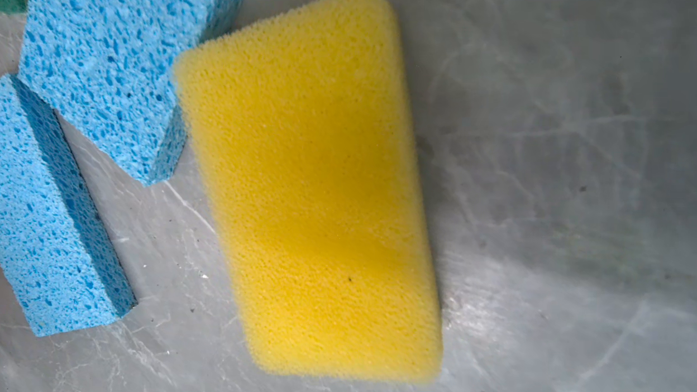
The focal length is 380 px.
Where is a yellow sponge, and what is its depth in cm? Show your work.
Pixel: (293, 91)
Edges: (276, 17), (377, 378)
Apparent span = sqrt((377 - 276)**2 + (378 - 17)**2) = 375 px
Actual span ~ 10.9 cm
Depth = focal length * actual span / apparent span = 380 * 10.9 / 375 = 11.0 cm
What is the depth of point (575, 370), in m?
0.127
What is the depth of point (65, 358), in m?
0.242
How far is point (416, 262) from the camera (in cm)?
10.9
